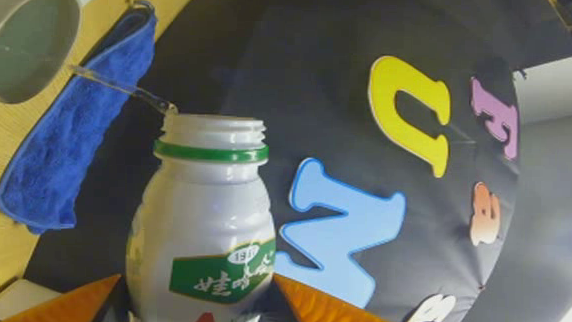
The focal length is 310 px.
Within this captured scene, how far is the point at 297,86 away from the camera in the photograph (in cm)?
55.4

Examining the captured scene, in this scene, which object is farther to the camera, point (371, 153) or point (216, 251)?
point (371, 153)

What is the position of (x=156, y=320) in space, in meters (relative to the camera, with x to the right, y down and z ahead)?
(-0.046, 0.073, 0.096)

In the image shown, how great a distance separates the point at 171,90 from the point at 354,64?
367mm

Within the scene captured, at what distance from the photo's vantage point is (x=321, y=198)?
0.575m

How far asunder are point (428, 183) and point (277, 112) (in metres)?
0.410

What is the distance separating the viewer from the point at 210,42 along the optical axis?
19.90 inches

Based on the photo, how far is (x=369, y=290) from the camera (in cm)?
63.6

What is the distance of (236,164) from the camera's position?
3.98 inches

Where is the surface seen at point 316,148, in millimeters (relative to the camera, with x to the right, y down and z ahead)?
(60, -27, 572)

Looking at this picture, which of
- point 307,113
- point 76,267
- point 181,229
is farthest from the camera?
point 307,113

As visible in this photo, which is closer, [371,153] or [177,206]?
[177,206]

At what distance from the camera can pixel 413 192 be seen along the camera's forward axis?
0.642 m

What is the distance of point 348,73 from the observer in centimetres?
57.4

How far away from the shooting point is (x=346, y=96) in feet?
1.895

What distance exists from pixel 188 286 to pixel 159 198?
38 millimetres

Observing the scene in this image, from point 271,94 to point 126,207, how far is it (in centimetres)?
33.7

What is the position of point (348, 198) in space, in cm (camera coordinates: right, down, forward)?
(13.0, 8.0, 59.1)

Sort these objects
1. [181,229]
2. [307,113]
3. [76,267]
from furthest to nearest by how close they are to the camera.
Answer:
[307,113], [76,267], [181,229]

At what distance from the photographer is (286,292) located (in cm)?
12.2

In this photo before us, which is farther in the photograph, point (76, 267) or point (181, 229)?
point (76, 267)

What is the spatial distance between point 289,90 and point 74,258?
19.71 inches

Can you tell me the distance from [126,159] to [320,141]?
350mm
